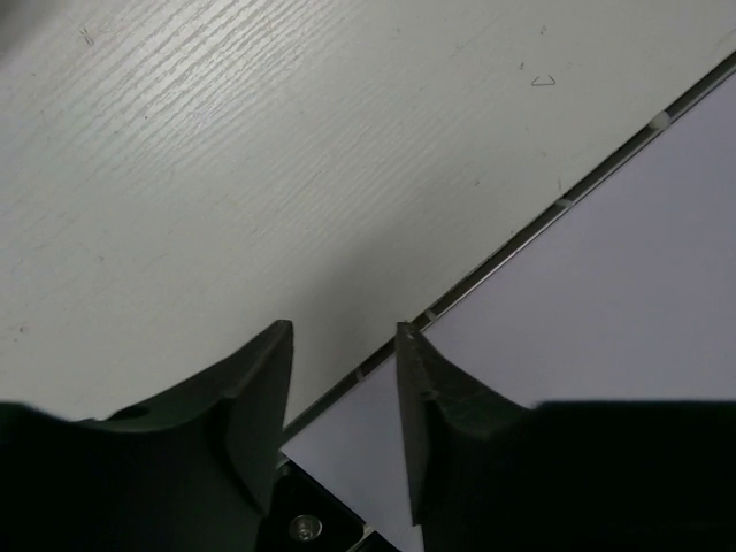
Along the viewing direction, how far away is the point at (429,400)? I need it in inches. 3.3 inches
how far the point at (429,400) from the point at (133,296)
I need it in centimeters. 19.3 centimeters
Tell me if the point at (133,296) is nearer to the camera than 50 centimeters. yes
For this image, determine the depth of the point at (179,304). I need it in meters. 0.232 meters
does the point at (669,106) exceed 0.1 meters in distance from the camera yes
